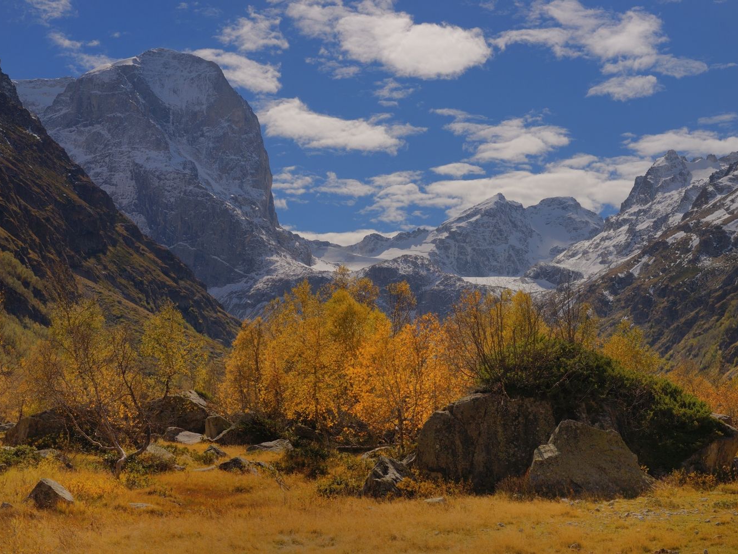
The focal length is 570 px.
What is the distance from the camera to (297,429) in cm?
4626

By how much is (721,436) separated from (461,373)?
49.3ft

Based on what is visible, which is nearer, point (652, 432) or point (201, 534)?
point (201, 534)

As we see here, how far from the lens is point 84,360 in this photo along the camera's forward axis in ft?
111

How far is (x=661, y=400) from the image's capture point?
30.9 m

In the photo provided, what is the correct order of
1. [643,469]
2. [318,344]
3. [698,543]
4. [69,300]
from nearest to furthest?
[698,543], [643,469], [69,300], [318,344]

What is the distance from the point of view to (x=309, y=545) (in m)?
21.1

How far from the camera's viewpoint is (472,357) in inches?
1446

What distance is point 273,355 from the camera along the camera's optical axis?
52.5 meters

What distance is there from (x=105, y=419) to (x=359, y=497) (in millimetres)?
14269

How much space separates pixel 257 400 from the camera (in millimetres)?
52746

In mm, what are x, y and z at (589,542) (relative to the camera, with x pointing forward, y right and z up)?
(18969, 7237, -8739)

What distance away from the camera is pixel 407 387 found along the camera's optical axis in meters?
38.0

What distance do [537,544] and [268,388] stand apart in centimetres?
3488

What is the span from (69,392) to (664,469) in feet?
106

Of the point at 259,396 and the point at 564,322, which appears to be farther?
the point at 564,322

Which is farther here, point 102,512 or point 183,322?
point 183,322

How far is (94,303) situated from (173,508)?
1343 inches

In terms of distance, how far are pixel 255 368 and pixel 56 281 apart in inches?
1063

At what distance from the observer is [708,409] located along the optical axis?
3027 cm

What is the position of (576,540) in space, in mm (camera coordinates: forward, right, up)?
(19295, 6955, -8836)

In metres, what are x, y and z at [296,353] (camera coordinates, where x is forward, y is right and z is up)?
(48.16, -6.08, -6.47)

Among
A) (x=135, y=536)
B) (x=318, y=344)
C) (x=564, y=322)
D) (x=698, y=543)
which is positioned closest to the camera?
(x=698, y=543)
